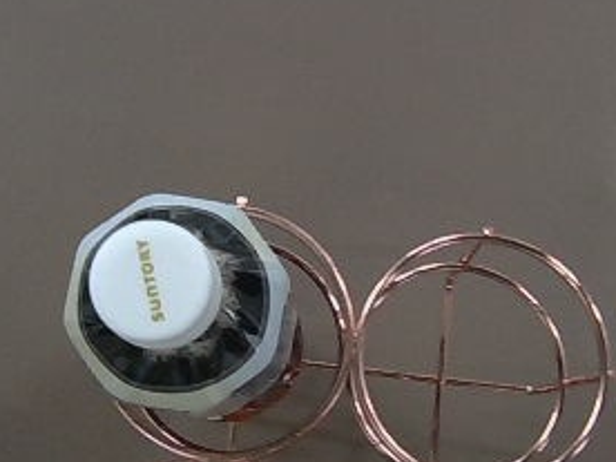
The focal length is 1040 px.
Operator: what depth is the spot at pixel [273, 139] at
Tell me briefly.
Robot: About 526 mm from the camera.
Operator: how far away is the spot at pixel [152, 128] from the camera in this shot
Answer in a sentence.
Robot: The camera is 518 mm from the spot at pixel [152, 128].
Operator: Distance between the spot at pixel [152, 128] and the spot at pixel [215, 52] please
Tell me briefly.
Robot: Close to 51 mm.
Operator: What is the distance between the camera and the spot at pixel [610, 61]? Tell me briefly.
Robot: Roughly 564 mm from the viewpoint.
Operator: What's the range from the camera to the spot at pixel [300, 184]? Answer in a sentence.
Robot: That's 524 mm.
